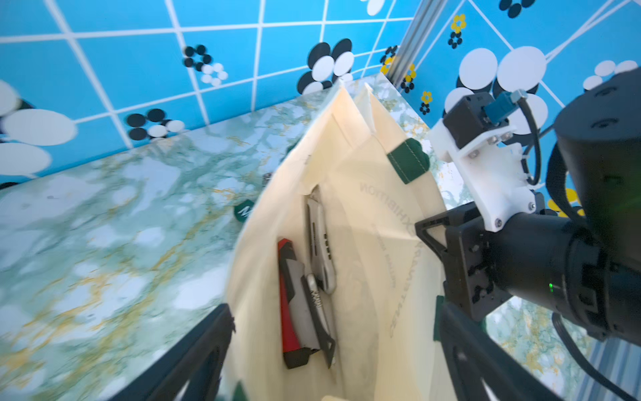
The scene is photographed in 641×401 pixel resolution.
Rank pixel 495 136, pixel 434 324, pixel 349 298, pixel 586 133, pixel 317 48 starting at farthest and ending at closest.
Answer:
pixel 317 48 → pixel 349 298 → pixel 434 324 → pixel 495 136 → pixel 586 133

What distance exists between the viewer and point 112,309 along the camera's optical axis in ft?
0.887

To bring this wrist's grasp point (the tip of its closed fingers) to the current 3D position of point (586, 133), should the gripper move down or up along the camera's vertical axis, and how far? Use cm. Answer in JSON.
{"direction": "up", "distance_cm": 6.9}

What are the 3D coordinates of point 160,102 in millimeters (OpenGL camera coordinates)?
(-258, 121, -337)

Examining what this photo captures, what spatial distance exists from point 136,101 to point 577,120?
17.55 inches

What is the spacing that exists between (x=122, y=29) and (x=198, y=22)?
0.082 metres

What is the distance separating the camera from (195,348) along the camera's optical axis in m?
0.072

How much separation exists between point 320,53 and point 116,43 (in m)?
0.315

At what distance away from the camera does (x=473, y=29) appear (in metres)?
0.479

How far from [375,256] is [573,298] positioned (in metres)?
0.203

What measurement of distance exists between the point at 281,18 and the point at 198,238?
339 millimetres

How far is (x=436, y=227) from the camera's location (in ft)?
0.739

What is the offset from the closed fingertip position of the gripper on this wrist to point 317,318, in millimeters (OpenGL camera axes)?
(-18, -118, -215)

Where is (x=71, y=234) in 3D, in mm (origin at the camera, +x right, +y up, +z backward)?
(-336, -56, -290)

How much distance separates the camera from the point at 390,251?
0.292 m

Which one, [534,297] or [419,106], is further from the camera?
[419,106]

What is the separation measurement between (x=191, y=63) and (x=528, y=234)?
1.383ft

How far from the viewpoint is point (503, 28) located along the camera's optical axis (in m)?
0.438

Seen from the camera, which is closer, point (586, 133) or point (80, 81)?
point (586, 133)

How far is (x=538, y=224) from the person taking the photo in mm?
145

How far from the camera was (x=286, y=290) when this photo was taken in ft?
1.044

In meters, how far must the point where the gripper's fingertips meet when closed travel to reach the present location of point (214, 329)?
0.045

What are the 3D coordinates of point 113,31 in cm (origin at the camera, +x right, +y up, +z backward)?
(-24.3, 16.3, -24.9)

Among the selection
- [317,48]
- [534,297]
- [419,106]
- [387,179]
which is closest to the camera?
[534,297]

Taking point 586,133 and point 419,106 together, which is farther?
point 419,106

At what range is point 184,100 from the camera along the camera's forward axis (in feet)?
1.169

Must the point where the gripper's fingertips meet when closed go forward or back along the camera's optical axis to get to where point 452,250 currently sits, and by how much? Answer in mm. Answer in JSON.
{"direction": "forward", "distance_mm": 67}
